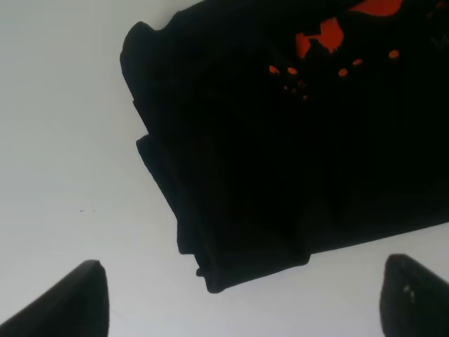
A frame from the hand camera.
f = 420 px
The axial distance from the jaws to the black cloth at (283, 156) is 0.118 meters.
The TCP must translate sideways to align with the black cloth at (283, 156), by 0.027 meters right.
